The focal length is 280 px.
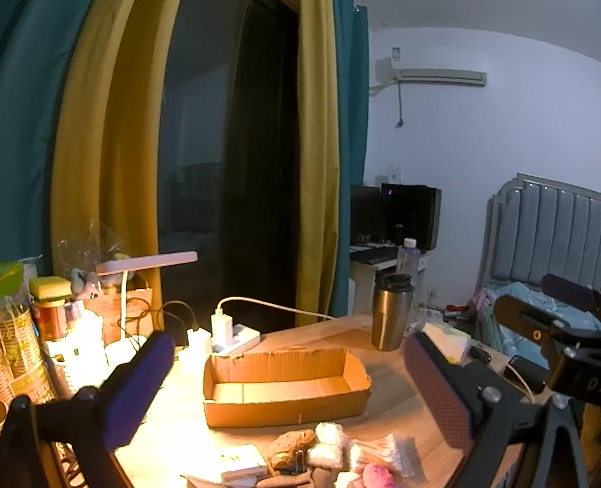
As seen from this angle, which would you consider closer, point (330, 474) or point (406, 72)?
point (330, 474)

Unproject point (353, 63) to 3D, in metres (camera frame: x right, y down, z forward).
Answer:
(0.369, -1.224, 1.584)

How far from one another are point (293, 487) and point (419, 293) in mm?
2053

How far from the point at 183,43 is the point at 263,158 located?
65.7cm

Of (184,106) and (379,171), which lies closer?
(184,106)

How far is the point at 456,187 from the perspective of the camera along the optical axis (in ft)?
6.358

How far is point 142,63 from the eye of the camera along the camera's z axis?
456 millimetres

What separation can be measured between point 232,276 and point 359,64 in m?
1.584

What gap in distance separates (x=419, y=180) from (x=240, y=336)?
198.6 centimetres

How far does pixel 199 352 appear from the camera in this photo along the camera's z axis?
1.589ft

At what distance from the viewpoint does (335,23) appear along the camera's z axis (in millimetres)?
1096

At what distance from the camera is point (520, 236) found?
1.658m

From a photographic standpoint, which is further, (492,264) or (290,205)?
(492,264)

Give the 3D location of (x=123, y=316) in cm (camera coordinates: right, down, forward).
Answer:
(-31.8, 13.0, 41.9)

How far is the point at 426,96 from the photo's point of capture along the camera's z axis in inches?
76.70

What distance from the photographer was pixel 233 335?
1.985 ft

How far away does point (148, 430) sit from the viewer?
1.021 feet

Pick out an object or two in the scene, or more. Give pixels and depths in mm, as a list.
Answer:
- steel tumbler (390,310): 571 mm
- pink plush (381,486): 219 mm
- lit desk lamp (142,263): 309 mm
- brown plush (291,447): 291 mm
